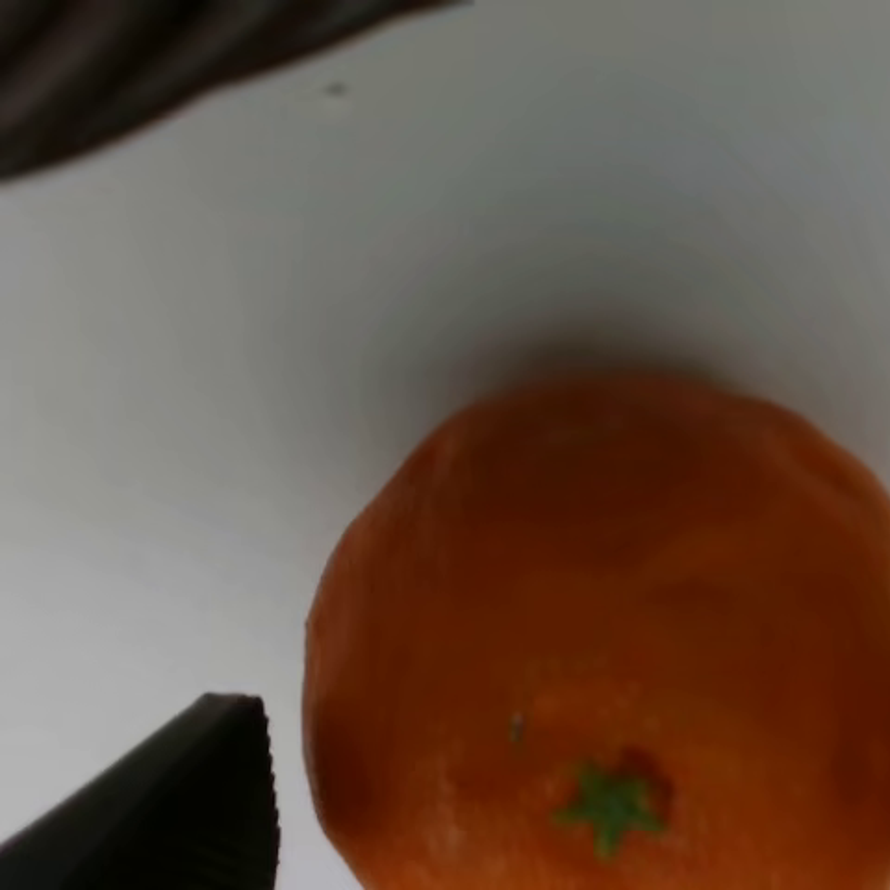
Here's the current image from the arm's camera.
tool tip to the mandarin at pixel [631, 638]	2.2 cm
